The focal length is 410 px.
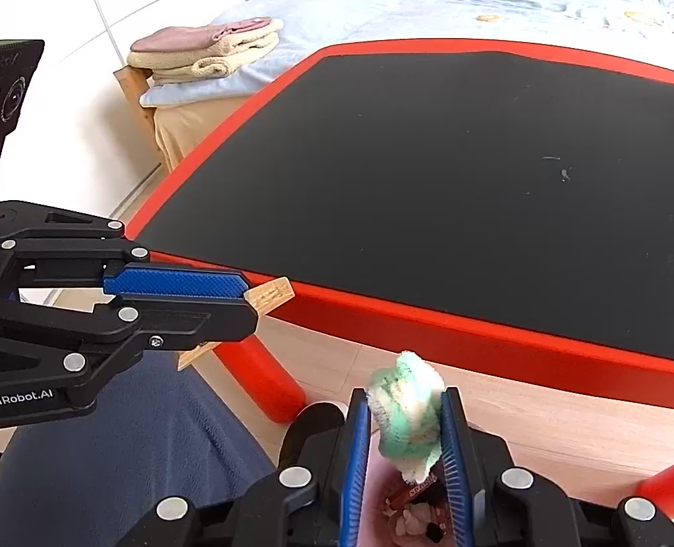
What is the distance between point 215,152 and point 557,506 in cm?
48.6

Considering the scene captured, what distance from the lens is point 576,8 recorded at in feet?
2.68

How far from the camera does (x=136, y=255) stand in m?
0.15

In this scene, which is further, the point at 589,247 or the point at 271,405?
the point at 271,405

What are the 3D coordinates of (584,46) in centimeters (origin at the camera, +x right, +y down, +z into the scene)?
(47.2, -47.6, 61.3)

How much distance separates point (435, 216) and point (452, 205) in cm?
1.8

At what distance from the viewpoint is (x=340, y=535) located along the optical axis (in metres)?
0.07

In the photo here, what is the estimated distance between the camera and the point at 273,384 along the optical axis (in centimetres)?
64.9

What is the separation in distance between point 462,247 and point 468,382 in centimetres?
48.1

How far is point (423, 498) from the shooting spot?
0.53 meters

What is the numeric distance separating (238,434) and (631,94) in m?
0.57

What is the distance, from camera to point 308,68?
1.923 ft

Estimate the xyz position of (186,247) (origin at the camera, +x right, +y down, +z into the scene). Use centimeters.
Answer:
(-13.6, -2.5, 34.9)

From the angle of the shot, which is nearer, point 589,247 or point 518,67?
point 589,247

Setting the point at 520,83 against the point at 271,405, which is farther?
the point at 271,405

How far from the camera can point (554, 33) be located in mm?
682

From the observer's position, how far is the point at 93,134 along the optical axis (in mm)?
1287
